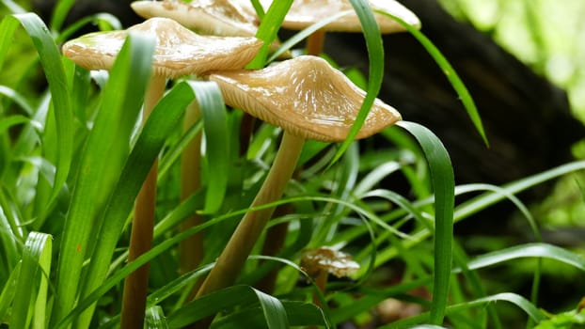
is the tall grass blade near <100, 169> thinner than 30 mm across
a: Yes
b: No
a
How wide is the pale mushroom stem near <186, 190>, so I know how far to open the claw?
7 mm
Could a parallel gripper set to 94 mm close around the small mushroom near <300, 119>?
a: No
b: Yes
b
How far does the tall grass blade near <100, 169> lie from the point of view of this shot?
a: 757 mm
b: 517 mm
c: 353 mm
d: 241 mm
c
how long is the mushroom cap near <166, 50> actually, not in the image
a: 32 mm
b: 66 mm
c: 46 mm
b
